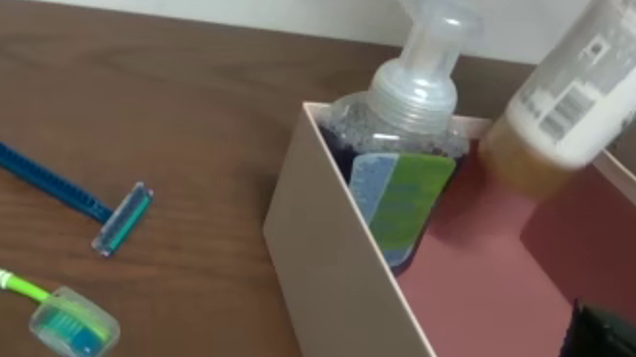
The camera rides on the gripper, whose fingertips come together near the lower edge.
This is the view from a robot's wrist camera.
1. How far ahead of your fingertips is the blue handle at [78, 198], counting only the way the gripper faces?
9.3 inches
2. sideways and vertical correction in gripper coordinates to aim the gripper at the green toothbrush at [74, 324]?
left by 3.1 inches; down by 5.4 inches
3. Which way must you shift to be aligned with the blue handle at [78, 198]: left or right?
left
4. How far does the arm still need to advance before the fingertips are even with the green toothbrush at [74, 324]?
5.7 inches
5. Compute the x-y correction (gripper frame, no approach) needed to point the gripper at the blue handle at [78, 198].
left by 3.9 inches; down by 5.1 inches
